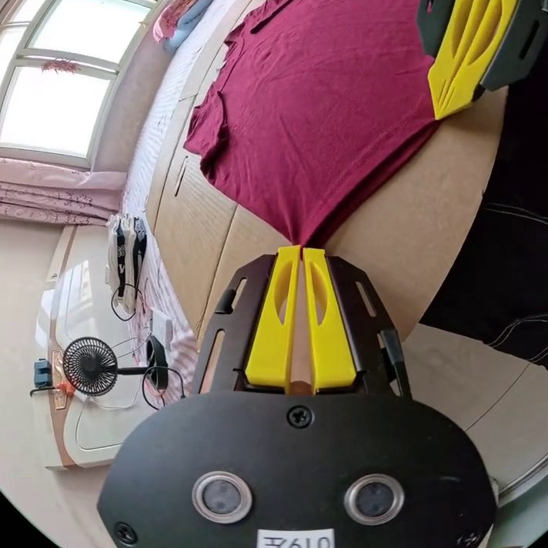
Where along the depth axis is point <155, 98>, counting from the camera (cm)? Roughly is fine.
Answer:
220
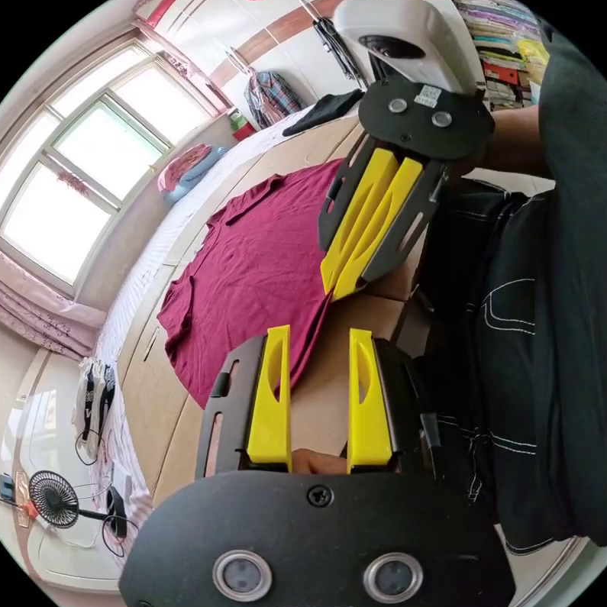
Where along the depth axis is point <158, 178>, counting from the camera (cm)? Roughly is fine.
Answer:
285
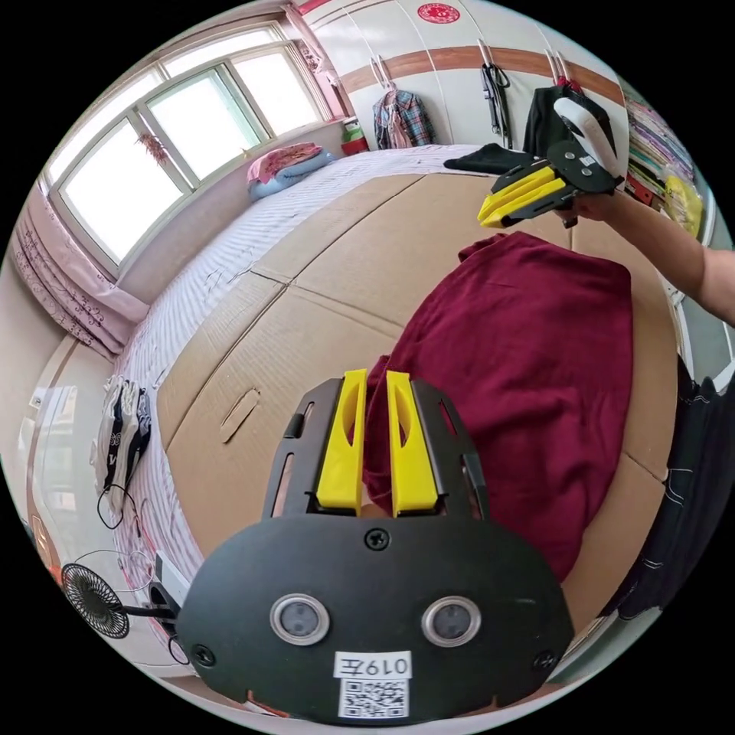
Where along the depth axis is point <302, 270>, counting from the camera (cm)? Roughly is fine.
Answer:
70
